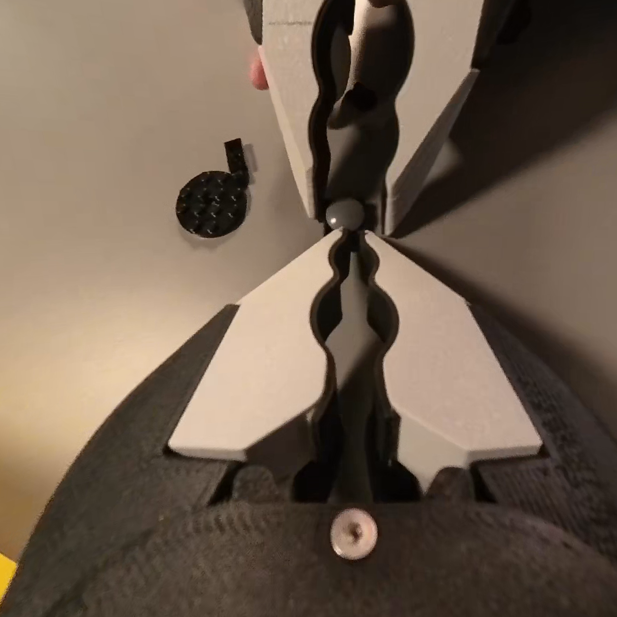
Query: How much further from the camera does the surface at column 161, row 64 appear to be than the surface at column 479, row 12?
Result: 107 millimetres.
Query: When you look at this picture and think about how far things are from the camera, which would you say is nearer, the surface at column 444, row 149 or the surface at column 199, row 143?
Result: The surface at column 444, row 149.
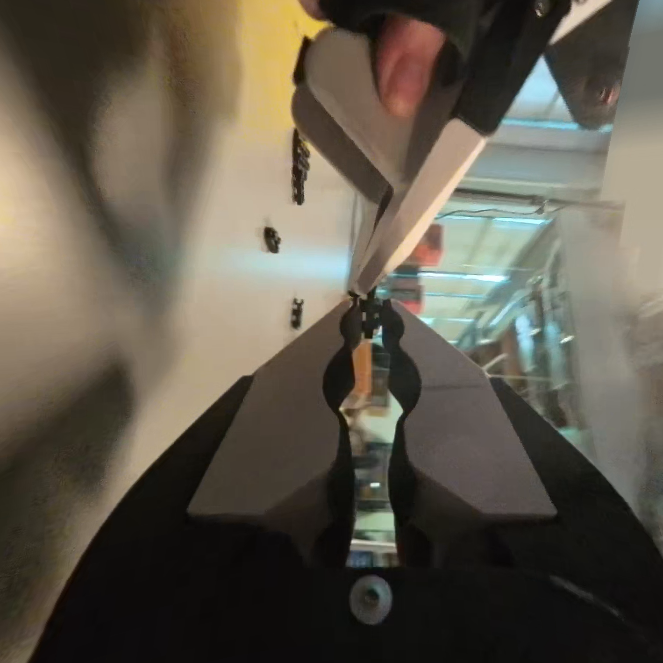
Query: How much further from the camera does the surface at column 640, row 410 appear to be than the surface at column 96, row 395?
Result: 2537 millimetres.
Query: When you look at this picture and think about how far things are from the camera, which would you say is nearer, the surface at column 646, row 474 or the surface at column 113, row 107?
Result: The surface at column 113, row 107.
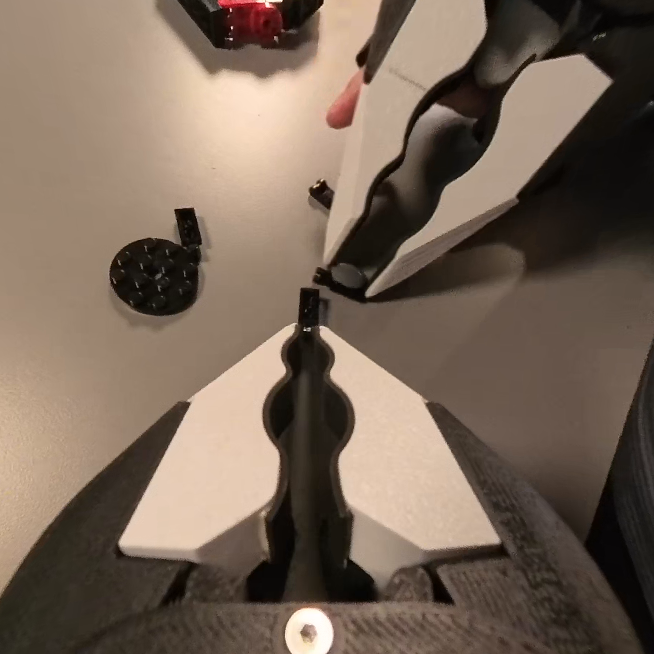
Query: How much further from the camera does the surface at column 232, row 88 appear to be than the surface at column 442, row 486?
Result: 130 millimetres.
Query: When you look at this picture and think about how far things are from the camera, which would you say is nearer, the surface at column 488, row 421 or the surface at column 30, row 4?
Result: The surface at column 488, row 421.
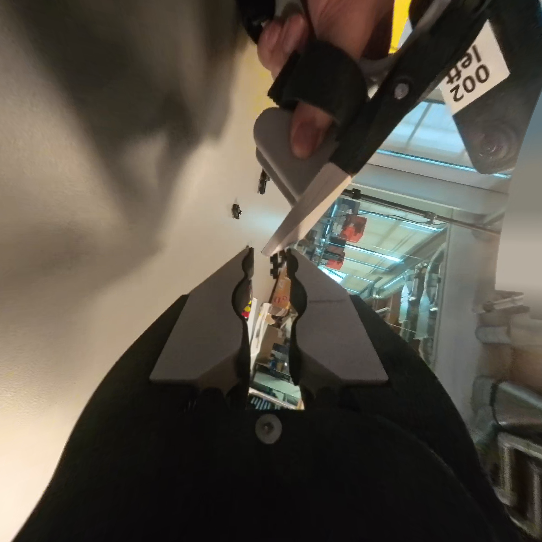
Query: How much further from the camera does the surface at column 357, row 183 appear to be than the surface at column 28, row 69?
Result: 3266 millimetres.
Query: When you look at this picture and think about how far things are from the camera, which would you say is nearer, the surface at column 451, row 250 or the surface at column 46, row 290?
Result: The surface at column 46, row 290.
